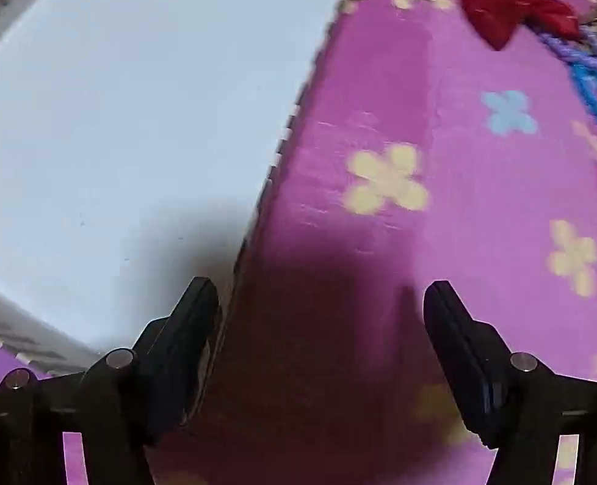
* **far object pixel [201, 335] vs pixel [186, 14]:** pixel [186, 14]
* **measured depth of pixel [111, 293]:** 5.3 inches
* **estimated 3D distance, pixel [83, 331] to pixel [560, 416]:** 6.0 inches
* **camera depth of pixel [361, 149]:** 6.5 inches
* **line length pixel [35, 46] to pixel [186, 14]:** 4.1 inches
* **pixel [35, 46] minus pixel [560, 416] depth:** 4.4 inches
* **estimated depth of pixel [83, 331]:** 5.0 inches
